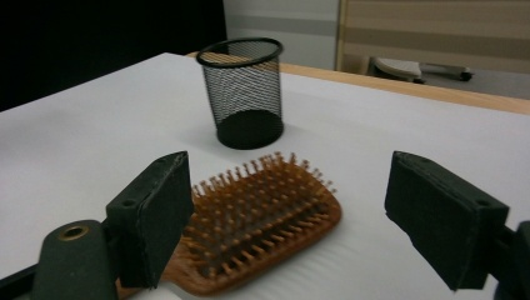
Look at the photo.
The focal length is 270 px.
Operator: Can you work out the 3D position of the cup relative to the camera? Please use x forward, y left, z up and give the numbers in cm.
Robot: (27.7, 0.8, 5.4)
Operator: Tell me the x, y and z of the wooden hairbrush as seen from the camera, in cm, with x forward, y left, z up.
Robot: (20.0, -0.3, -4.4)
